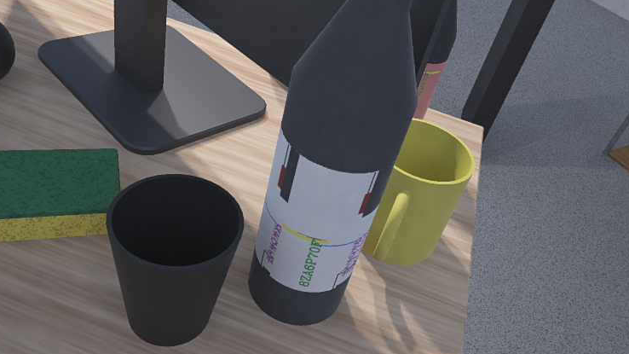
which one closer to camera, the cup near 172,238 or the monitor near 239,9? the cup
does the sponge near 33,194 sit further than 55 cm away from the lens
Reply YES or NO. NO
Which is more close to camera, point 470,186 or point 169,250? point 169,250
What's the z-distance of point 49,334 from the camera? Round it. 36 cm
